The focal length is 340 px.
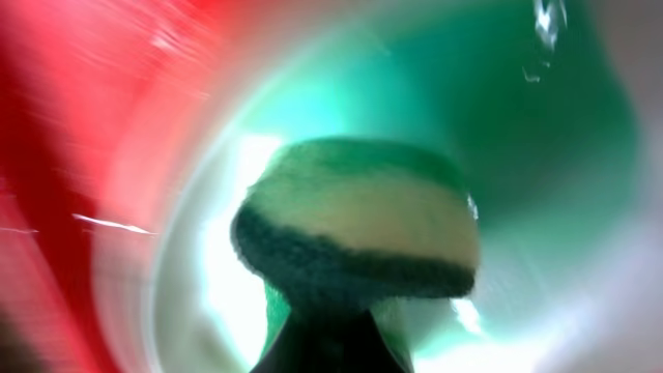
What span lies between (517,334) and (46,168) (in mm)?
148

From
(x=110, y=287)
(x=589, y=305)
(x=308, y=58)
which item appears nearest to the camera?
(x=308, y=58)

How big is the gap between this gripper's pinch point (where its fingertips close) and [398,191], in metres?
0.039

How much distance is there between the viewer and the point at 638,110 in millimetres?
86

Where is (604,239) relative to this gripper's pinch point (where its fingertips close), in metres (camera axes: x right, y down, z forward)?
(0.088, -0.017, 0.011)

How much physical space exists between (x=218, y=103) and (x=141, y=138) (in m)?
0.019

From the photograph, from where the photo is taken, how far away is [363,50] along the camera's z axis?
0.226 ft

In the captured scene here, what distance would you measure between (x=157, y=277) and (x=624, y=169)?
13.2cm

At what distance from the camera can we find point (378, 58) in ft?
0.229

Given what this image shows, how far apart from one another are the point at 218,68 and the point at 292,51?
0.051ft

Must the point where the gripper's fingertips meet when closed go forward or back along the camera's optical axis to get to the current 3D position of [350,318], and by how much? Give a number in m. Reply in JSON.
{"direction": "back", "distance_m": 0.022}

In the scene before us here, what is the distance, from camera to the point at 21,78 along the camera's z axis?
6.5cm

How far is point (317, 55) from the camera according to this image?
0.069 meters

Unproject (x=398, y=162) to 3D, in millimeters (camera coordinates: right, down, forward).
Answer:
(16, -6, 81)

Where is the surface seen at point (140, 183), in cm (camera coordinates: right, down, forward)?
(-4.4, -0.1, 7.7)

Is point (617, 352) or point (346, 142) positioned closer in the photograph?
point (346, 142)

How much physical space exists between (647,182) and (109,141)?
144 mm

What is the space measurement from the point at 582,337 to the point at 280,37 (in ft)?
0.471

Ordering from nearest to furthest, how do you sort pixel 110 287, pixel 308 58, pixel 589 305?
pixel 308 58, pixel 110 287, pixel 589 305

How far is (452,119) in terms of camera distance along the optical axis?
0.078 meters

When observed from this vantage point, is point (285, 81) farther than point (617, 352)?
No

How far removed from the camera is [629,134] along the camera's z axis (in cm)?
8.8

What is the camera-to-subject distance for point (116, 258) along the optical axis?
8.6cm

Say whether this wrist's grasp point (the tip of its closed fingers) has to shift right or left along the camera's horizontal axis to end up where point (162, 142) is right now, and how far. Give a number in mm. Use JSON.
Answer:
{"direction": "left", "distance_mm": 36}

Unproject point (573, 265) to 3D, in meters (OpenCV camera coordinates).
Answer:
(0.079, 0.026, 0.109)

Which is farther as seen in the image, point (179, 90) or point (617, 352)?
point (617, 352)

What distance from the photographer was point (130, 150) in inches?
2.89
